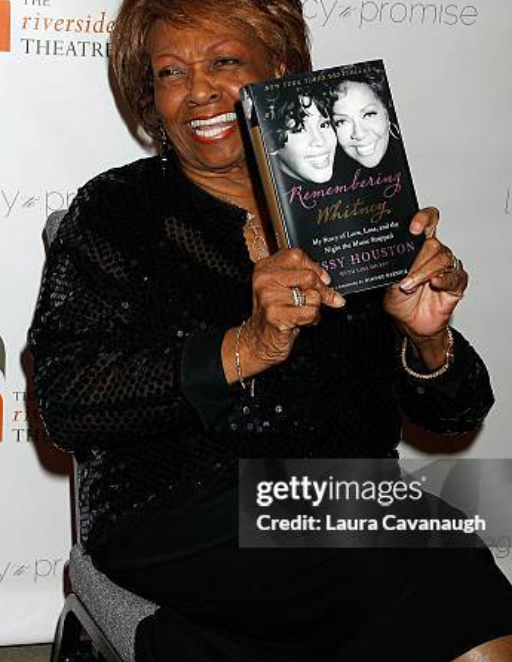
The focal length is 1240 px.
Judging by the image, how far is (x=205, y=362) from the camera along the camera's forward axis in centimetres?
159

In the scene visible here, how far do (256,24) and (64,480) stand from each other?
1.06m

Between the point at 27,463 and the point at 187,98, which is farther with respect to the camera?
the point at 27,463

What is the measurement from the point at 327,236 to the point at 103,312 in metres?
0.35

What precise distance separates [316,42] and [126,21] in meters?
0.60

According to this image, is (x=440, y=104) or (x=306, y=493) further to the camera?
(x=440, y=104)

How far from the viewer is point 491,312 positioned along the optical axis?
2605 millimetres

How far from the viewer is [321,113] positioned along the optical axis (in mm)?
1532

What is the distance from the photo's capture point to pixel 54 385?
5.44ft

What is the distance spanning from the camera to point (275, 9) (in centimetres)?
182

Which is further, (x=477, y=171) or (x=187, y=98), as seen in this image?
(x=477, y=171)

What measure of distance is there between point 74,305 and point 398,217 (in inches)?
17.8

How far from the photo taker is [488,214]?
100 inches

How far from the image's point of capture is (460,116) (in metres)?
2.49

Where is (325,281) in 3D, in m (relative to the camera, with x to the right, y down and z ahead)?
(0.09, -0.06, 1.51)

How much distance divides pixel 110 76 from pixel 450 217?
0.74 m

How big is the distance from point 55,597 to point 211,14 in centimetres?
128

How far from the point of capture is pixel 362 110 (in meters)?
1.56

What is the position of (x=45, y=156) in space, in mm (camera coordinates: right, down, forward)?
(-391, -324, 2308)

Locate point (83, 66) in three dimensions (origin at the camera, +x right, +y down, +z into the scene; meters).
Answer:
(-0.32, -0.49, 2.30)

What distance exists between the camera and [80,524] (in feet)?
5.94
